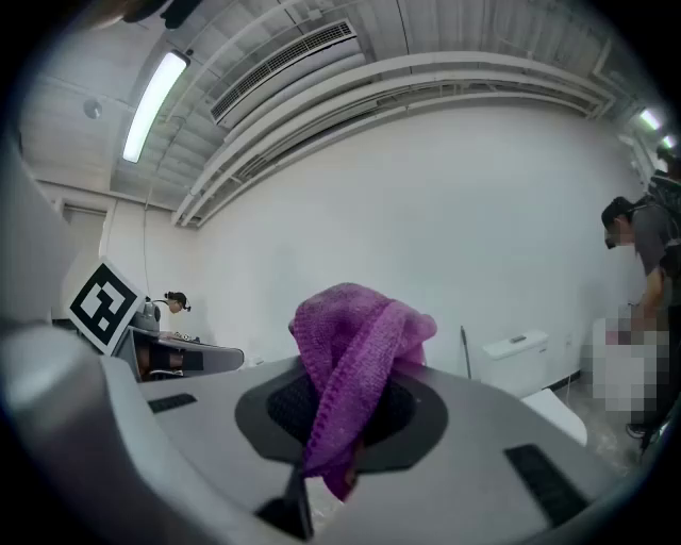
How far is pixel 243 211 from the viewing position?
1.79 metres

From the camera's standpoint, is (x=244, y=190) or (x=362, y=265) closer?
(x=362, y=265)

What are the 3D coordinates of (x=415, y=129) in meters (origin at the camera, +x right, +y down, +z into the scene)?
(0.645, -1.284, 1.092)

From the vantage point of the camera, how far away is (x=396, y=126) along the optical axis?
3.782ft

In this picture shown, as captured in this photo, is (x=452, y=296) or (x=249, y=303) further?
(x=249, y=303)

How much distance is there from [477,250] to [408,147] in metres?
1.00

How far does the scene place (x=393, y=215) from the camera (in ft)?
3.75

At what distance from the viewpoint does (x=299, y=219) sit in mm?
1449

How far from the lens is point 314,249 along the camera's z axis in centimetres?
136.9

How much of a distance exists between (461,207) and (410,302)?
2.578ft

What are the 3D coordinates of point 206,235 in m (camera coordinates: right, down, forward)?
(-2.205, -0.599, 2.129)

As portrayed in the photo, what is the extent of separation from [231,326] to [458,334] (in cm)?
238.4

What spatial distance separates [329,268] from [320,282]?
0.14m

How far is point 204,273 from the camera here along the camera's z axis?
82.44 inches

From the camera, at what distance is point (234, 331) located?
1.75 m

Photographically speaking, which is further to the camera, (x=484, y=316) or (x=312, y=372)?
(x=484, y=316)

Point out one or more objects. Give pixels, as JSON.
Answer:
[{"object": "cloth", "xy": [356, 341]}]

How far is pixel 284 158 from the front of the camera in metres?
1.45
